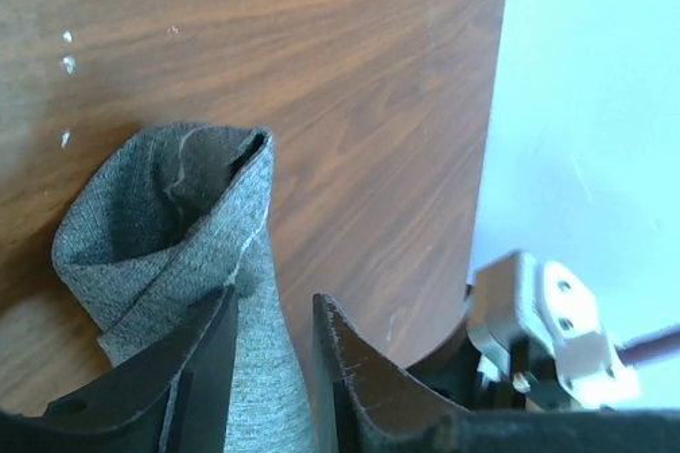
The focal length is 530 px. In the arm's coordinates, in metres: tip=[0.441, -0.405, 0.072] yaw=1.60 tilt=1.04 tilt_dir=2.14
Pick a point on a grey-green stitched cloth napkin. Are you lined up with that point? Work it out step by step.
Grey-green stitched cloth napkin: at (166, 225)
Going straight down, the gripper lands at: (240, 288)
Gap right in the picture ≈ 0.003 m
Gap up in the picture ≈ 0.011 m
Picture right, in the arm's axes = (cos(yaw), sin(yaw)) = (cos(1.60), sin(1.60)) = (-0.029, 1.000)
Picture up, in the arm's axes = (-sin(yaw), cos(yaw)) = (-1.000, -0.029)
Move = gap right × picture right + gap up × picture up = 0.003 × (-0.029, 1.000) + 0.011 × (-1.000, -0.029) = (-0.011, 0.003) m
Goal = tip + move = (0.441, -0.405) + (-0.011, 0.003) = (0.430, -0.402) m
Length of the move = √((-0.011)² + 0.003²) = 0.011 m
Lined up (within 0.02 m)? 0.011 < 0.02, so yes
